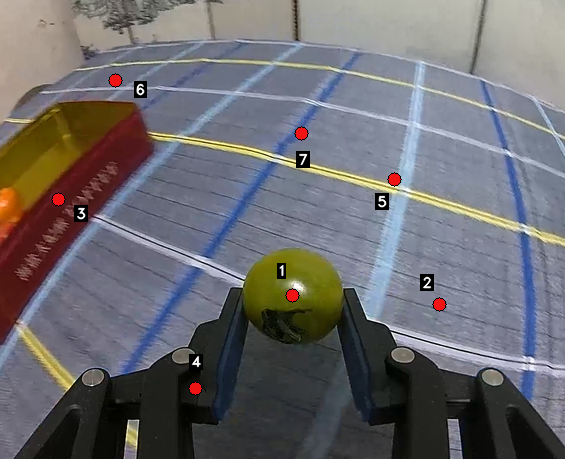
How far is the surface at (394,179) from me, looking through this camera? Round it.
Roughly 0.23 meters.

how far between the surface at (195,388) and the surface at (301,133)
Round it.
Roughly 0.24 meters.

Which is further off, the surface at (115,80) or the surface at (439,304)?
The surface at (115,80).

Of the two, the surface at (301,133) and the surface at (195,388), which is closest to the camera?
The surface at (195,388).

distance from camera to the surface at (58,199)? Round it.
Roughly 0.18 meters.

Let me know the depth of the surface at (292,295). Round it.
Roughly 0.10 meters.

